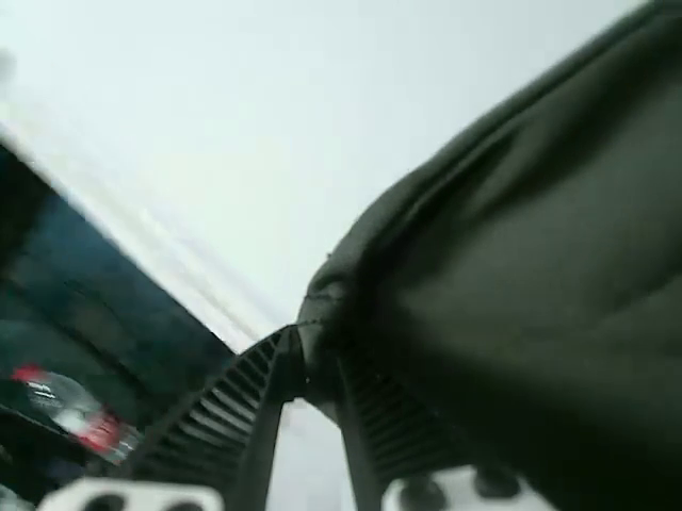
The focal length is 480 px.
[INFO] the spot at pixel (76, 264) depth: 2.01 meters
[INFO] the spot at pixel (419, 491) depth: 0.07 meters
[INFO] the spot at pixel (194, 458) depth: 0.08 meters
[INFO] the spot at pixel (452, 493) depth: 0.07 meters
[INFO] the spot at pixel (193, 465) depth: 0.08 meters
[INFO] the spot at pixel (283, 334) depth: 0.13 meters
